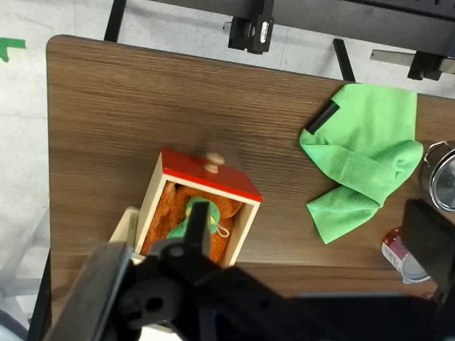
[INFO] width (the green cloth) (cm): 14
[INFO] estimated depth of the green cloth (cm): 49
